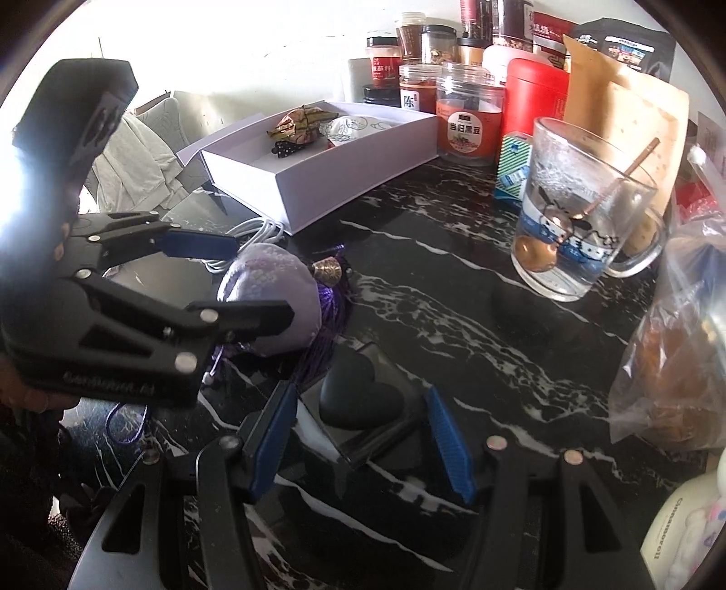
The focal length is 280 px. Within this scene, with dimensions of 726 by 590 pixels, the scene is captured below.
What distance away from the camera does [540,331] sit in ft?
0.52

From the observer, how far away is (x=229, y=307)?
4.31 inches

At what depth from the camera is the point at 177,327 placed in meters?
0.08

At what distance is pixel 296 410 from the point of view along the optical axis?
0.378 feet

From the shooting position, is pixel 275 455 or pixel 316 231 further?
pixel 316 231

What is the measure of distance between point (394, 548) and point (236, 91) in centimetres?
103.6

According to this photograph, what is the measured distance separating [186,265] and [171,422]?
15.5cm

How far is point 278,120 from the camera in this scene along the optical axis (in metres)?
0.34

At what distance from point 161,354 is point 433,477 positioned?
12.9cm

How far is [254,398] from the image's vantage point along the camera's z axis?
151 mm

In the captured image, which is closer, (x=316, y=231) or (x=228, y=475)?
(x=228, y=475)

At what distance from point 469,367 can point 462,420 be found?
6.7cm

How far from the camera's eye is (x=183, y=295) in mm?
208

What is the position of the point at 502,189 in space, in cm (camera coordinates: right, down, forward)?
(14.4, -12.6, 23.6)

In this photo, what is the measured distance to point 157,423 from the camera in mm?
141

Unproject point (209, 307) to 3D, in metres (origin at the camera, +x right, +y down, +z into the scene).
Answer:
(-0.061, -0.003, 0.100)

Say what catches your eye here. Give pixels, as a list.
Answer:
- black heart-shaped case (363, 400)

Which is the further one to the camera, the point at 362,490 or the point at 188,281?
the point at 188,281
